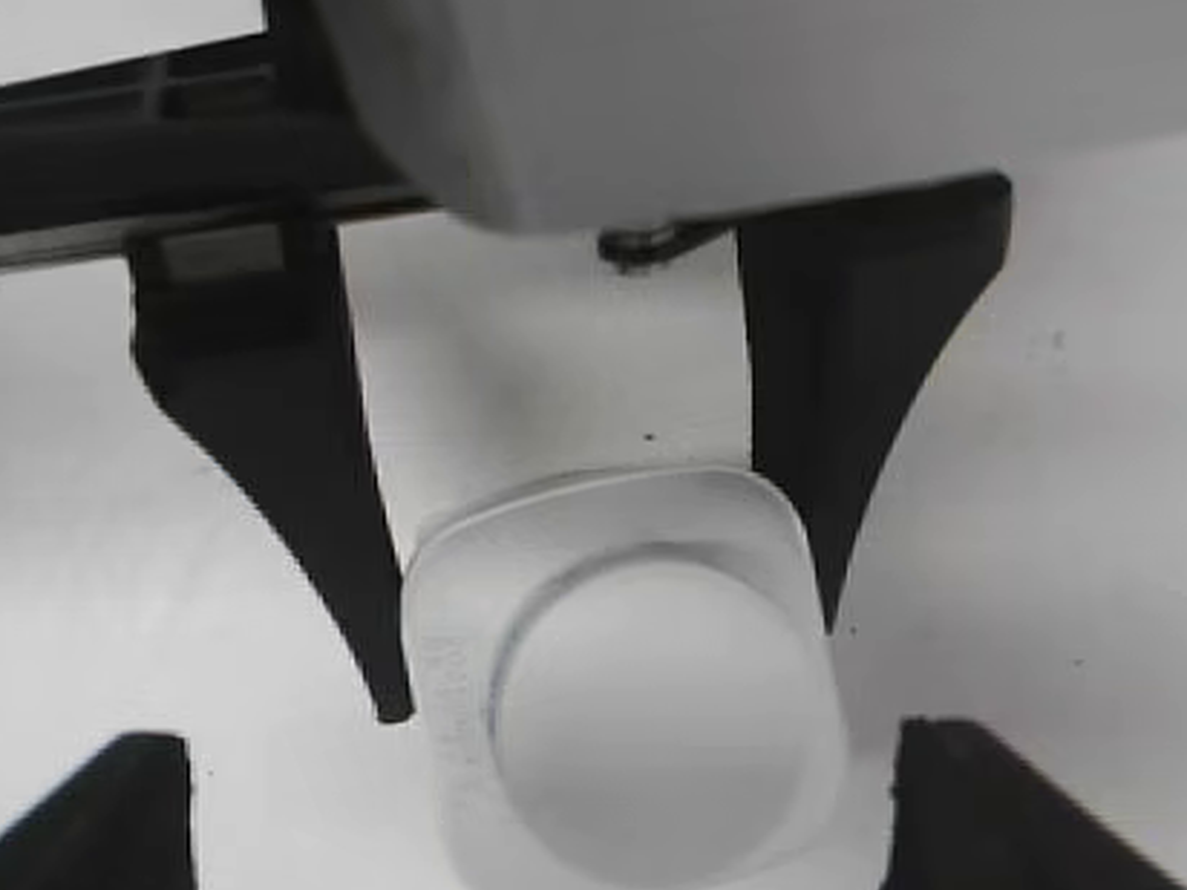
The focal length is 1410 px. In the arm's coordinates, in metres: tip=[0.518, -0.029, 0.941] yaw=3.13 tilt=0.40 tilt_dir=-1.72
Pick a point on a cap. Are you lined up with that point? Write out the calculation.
Cap: at (661, 709)
Where the gripper would land: (522, 740)
Gap right in the image ≈ 0.017 m
Gap up in the image ≈ 0.003 m
Image right, in the arm's axes = (cos(yaw), sin(yaw)) = (cos(3.13), sin(3.13)) = (-1.000, 0.012)
Image up, in the arm's axes = (-sin(yaw), cos(yaw)) = (-0.012, -1.000)
Move = gap right * image right + gap up * image up = 0.017 * (-1.000, 0.012) + 0.003 * (-0.012, -1.000) = (-0.017, -0.003) m
Target = tip + move = (0.518, -0.029) + (-0.017, -0.003) = (0.501, -0.032) m
Length of the move = sqrt((-0.017)^2 + (-0.003)^2) = 0.017 m
Lined up (within 0.02 m)? 0.017 < 0.02, so yes
